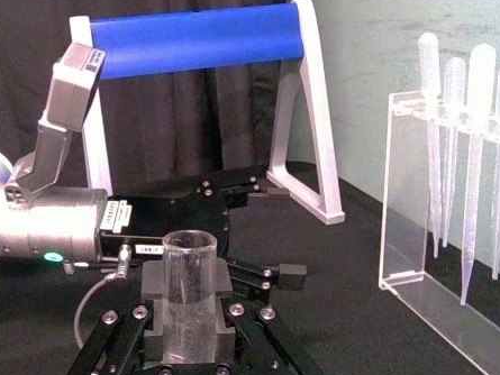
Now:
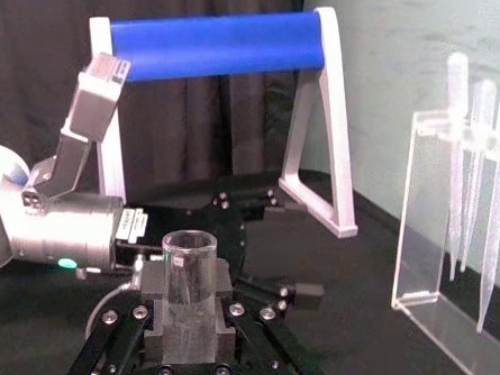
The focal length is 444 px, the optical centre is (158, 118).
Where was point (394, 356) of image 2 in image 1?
[382, 334]
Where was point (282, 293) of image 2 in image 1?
[266, 274]
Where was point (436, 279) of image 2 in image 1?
[421, 258]
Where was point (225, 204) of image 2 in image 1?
[208, 192]
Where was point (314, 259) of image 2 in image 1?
[302, 247]
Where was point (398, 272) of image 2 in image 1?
[383, 253]
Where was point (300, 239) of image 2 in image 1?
[288, 228]
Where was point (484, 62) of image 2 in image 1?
[464, 49]
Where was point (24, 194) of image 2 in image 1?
[6, 189]
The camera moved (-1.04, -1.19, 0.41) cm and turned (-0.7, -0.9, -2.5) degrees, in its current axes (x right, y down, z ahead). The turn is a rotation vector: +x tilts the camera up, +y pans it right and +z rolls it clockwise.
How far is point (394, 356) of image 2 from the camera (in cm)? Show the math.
Match in image 1: (382, 334)
Lens distortion: small
Without the rotation = (382, 334) rotated by (0.7, 0.9, 2.5) degrees = (380, 339)
Parallax in y = 339 - 356 = -17 px
Pixels from centre = 339 - 118 = 221 px
Depth = (focal length * move down - pixels from centre * move ahead) / parallax = (444 * (-1.19) - 221 * 0.41) / (-17) = (-528.36 - 90.61) / (-17) = -618.97 / (-17) = 36.4 cm
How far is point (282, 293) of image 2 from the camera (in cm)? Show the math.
Match in image 1: (266, 274)
Lens distortion: small
Without the rotation = (266, 274) rotated by (0.7, 0.9, 2.5) degrees = (266, 273)
Parallax in y = 273 - 293 = -20 px
Pixels from centre = 273 - 118 = 155 px
Depth = (focal length * move down - pixels from centre * move ahead) / parallax = (444 * (-1.19) - 155 * 0.41) / (-20) = (-528.36 - 63.55) / (-20) = -591.91 / (-20) = 29.6 cm
